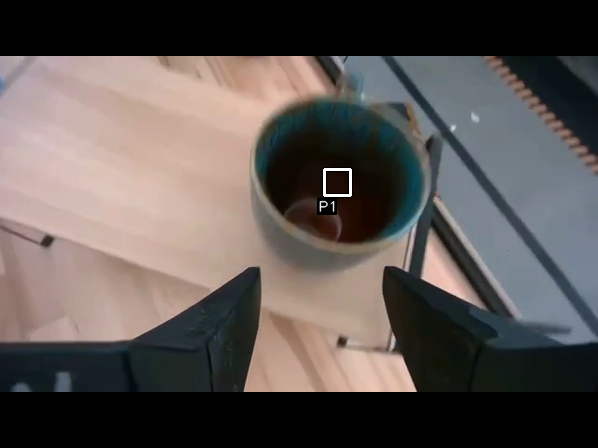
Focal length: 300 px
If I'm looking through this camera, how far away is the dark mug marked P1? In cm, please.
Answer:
24.0 cm
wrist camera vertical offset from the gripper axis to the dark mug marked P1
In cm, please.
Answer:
up 0.3 cm
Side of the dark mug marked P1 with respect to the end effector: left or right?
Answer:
right
